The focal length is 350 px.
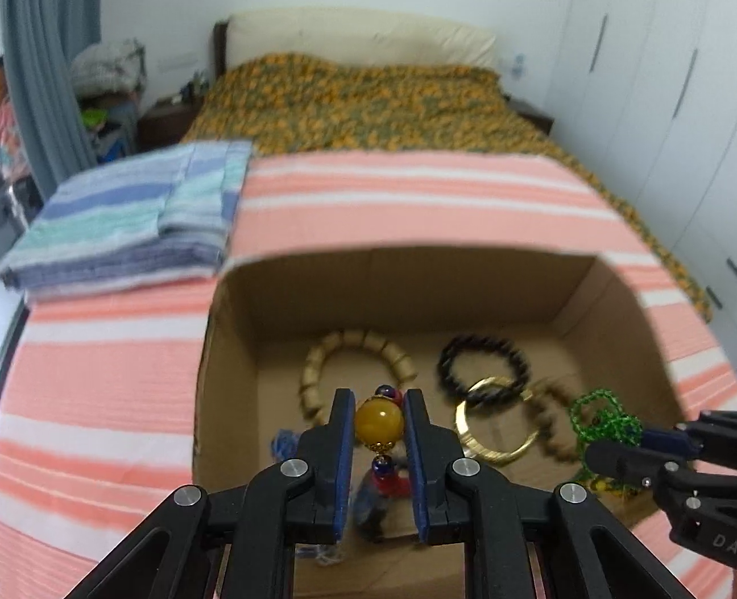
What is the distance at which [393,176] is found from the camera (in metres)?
0.477

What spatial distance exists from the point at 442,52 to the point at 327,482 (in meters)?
2.341

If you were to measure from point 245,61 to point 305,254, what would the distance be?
1957 mm

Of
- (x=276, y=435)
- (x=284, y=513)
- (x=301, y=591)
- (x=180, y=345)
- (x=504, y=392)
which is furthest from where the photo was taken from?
(x=180, y=345)

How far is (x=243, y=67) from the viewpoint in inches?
58.53

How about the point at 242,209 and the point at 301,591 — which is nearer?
the point at 301,591

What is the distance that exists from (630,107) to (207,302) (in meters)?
2.452

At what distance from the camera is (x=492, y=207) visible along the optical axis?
44.9 centimetres

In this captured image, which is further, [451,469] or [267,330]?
[267,330]

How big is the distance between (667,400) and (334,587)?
0.257m

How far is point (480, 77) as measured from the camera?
179.4cm

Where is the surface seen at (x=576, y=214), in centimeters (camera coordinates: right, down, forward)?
(32.9, -13.8, 47.5)

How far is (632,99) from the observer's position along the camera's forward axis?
1.445 meters

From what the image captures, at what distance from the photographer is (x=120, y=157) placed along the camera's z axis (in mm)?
1486

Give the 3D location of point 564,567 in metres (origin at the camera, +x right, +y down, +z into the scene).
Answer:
(0.039, 0.052, 0.046)

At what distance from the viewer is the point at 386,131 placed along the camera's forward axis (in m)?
1.348

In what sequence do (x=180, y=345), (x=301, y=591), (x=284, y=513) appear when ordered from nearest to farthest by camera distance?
(x=284, y=513) < (x=301, y=591) < (x=180, y=345)

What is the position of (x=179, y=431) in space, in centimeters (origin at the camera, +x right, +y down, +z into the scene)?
(-13.8, 9.4, 21.6)

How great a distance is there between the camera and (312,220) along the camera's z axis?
0.390 meters

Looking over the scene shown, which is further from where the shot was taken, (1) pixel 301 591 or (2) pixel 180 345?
(2) pixel 180 345

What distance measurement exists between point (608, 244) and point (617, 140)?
78.25 inches

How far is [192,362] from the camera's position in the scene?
256mm

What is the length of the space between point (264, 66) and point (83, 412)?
1.830 m
